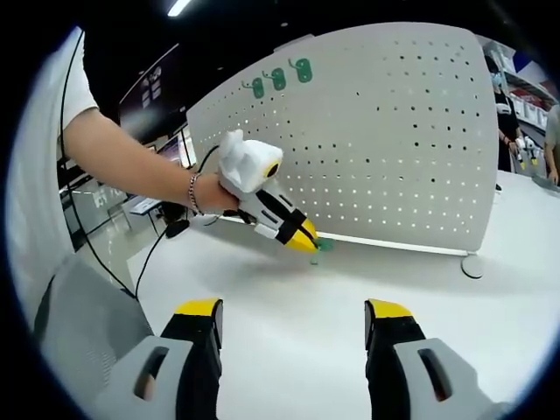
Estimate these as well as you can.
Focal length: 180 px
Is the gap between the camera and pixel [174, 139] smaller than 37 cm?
nope
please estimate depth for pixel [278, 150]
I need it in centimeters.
23.2 cm
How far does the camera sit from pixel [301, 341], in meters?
0.180 m
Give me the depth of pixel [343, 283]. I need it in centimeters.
25.3 cm
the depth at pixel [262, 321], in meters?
0.217 m
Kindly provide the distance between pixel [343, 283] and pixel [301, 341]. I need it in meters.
0.109 m
